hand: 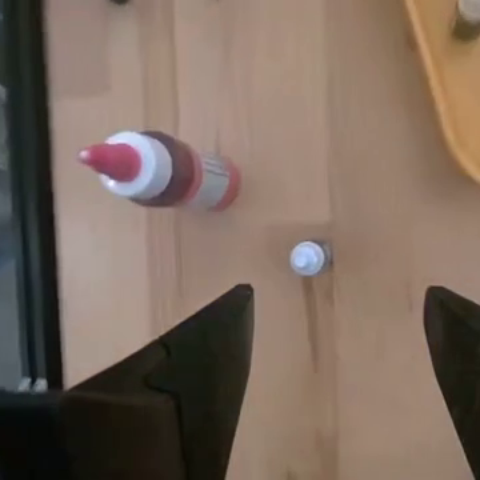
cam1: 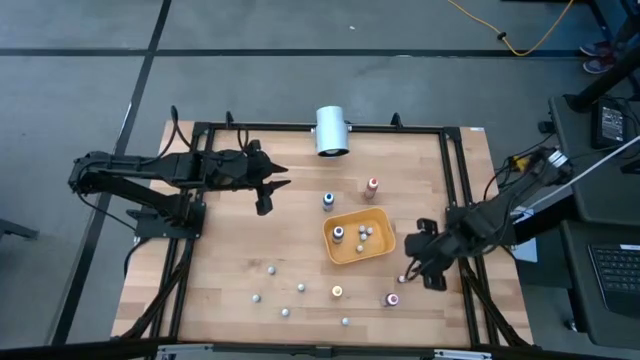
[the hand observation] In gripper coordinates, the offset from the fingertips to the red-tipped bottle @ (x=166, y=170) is 2.7 in to the left, 0.7 in up and 3.4 in forward.
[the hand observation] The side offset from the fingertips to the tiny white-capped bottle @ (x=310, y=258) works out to 0.3 in to the left.
